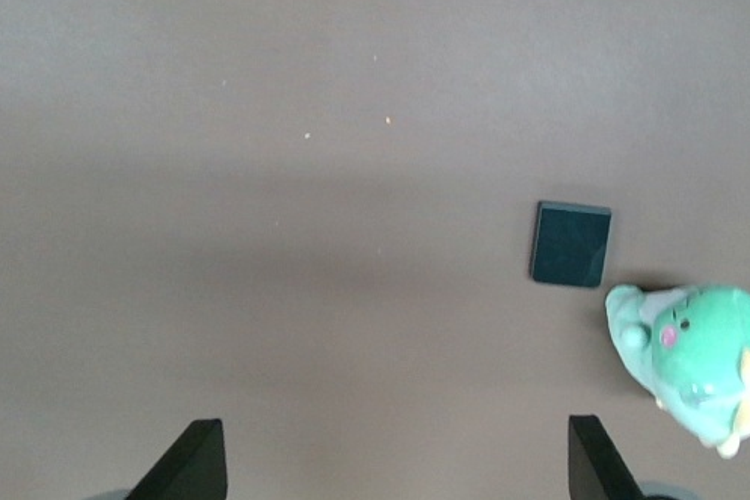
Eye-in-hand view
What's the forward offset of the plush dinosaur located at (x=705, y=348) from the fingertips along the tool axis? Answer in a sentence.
The approach-axis offset between the TCP and the plush dinosaur located at (x=705, y=348) is 272 millimeters.
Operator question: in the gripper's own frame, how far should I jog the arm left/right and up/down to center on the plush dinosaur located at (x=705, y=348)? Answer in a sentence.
Aligning the claw with the plush dinosaur located at (x=705, y=348) in the gripper frame takes 220 millimeters right and 74 millimeters down.
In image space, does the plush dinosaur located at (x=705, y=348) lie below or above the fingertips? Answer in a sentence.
The plush dinosaur located at (x=705, y=348) appears above the fingertips in the picture.
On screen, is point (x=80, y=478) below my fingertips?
Yes.
